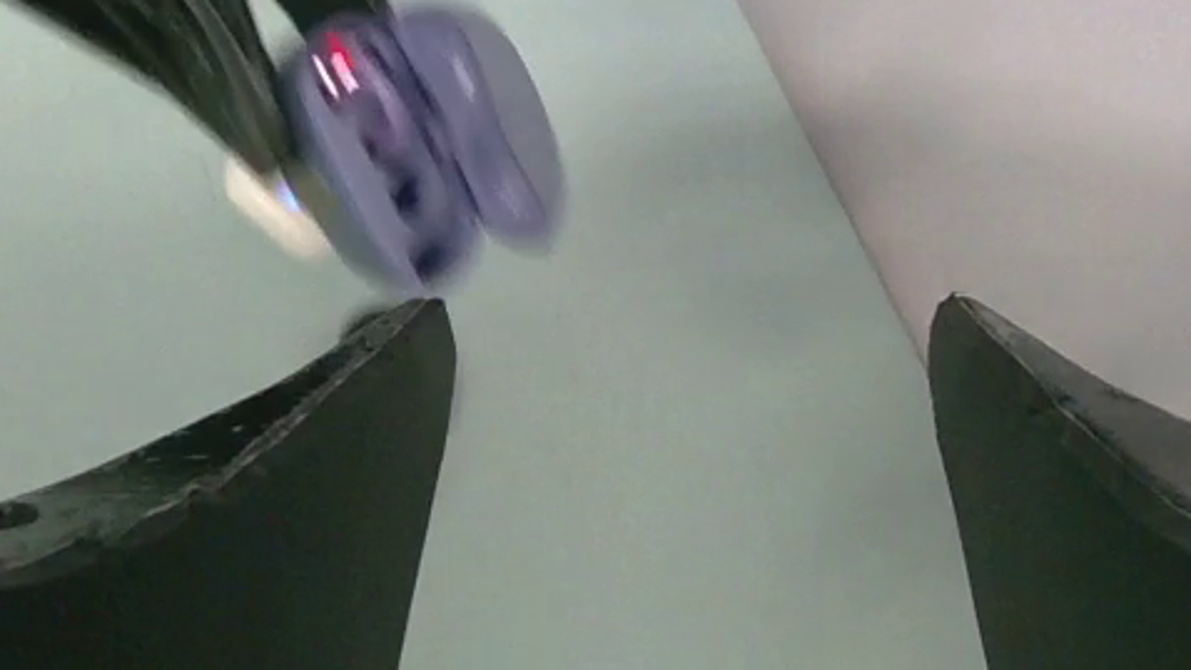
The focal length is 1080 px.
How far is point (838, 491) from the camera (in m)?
0.613
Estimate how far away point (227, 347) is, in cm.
46.9
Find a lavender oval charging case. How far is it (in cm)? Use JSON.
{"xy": [424, 178], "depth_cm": 23.3}
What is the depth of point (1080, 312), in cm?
62.7
